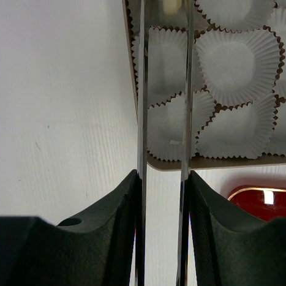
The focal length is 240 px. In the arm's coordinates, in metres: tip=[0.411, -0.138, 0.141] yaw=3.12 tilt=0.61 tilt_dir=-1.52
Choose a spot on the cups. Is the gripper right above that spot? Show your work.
Cups: at (238, 58)
Going straight down, the gripper lands at: (168, 140)
Error right in the picture: about 0.063 m
Error up in the picture: about 0.078 m
Picture right, in the arm's axes = (cos(yaw), sin(yaw)) = (cos(3.12), sin(3.12)) = (-1.000, 0.022)
Picture up, in the arm's axes = (-sin(yaw), cos(yaw)) = (-0.022, -1.000)
Move = error right * picture right + error up * picture up = 0.063 * (-1.000, 0.022) + 0.078 * (-0.022, -1.000) = (-0.065, -0.077) m
Target = tip + move = (0.411, -0.138) + (-0.065, -0.077) = (0.346, -0.215) m
Distance to move = sqrt((-0.065)^2 + (-0.077)^2) = 0.101 m
Lined up (within 0.02 m)? 0.101 >= 0.02, so no
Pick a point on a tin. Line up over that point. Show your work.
Tin: at (247, 162)
Going straight down, the gripper lands at: (168, 140)
Error right in the picture: about 0.075 m
Error up in the picture: about -0.014 m
Picture right, in the arm's axes = (cos(yaw), sin(yaw)) = (cos(3.12), sin(3.12)) = (-1.000, 0.022)
Picture up, in the arm's axes = (-sin(yaw), cos(yaw)) = (-0.022, -1.000)
Move = error right * picture right + error up * picture up = 0.075 * (-1.000, 0.022) + (-0.014) * (-0.022, -1.000) = (-0.075, 0.016) m
Target = tip + move = (0.411, -0.138) + (-0.075, 0.016) = (0.336, -0.122) m
Distance to move = sqrt((-0.075)^2 + 0.016^2) = 0.077 m
Lined up before moving (within 0.02 m)? 0.077 >= 0.02, so no
